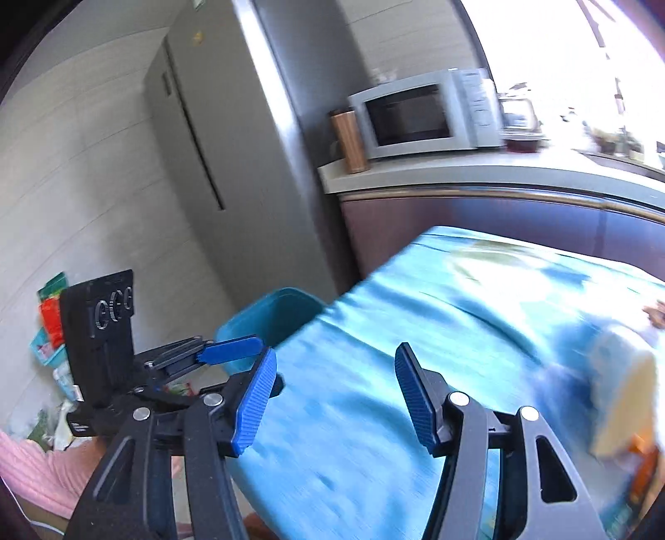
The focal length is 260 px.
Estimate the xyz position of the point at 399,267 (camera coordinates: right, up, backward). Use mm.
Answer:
(94, 30, -359)

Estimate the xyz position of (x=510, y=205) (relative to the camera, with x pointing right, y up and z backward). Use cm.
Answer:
(39.6, 18.5, -45.2)

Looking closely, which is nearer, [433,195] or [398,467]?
[398,467]

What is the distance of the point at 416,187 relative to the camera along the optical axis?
580 millimetres

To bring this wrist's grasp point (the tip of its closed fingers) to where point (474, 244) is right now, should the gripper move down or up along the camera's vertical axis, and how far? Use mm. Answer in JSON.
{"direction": "up", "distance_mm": 103}

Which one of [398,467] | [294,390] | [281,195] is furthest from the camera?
[281,195]

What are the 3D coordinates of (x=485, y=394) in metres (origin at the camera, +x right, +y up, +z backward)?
(0.124, -0.087, -0.169)

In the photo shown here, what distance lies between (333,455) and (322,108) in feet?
2.930

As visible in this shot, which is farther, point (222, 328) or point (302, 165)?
point (302, 165)

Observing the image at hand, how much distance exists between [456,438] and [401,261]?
32.7 cm

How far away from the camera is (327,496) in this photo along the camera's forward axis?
14.1cm

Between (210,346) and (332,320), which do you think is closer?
(210,346)

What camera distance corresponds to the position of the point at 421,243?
39.9 cm

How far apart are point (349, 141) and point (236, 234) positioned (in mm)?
636

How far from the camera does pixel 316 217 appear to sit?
74.5 centimetres

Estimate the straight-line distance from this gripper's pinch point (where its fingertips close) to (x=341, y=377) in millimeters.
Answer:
116

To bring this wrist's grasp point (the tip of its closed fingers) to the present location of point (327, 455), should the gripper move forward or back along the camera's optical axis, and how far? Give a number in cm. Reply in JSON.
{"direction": "forward", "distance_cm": 4.3}

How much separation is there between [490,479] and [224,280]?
154.4cm

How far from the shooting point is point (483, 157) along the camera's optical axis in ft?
1.670

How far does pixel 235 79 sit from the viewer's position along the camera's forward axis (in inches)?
21.03

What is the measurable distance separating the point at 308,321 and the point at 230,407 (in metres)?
0.454

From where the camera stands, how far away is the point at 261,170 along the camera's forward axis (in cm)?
72.1

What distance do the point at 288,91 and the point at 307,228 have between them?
0.439m

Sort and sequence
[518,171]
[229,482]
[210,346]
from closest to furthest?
[229,482], [210,346], [518,171]

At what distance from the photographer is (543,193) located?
383 mm

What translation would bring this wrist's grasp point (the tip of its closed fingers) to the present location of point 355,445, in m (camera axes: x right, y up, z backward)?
(0.016, -0.088, -0.044)

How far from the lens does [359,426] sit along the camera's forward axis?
0.187m
